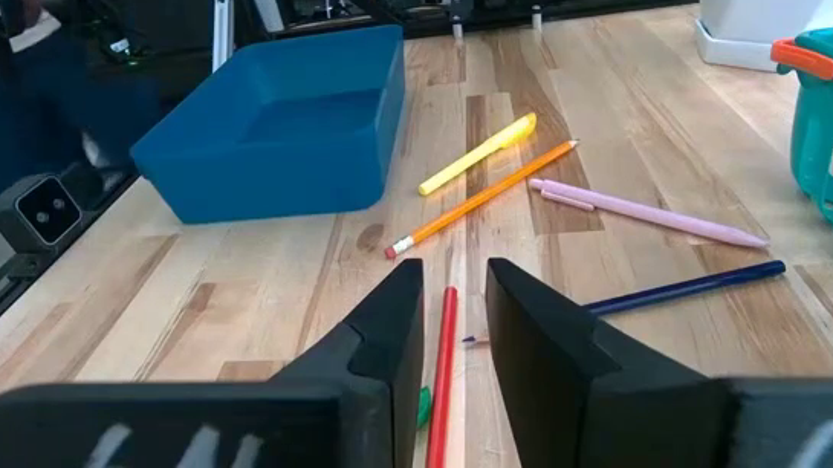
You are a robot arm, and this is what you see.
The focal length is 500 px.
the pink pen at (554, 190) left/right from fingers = 3.5 in to the right.
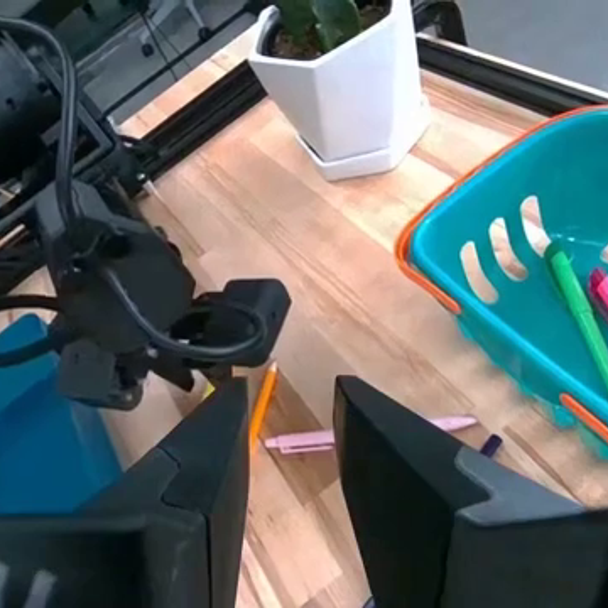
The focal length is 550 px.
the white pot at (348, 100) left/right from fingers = 3.0 in to the right.
